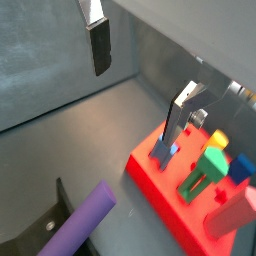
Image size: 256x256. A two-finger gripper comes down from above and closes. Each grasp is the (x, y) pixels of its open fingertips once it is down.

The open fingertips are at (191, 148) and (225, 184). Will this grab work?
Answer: Yes

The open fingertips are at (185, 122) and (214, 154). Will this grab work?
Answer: No

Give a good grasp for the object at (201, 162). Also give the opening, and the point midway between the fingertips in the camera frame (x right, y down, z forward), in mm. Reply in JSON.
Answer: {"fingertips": [[193, 152], [221, 190]], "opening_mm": 64, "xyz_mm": [146, 57, 277]}

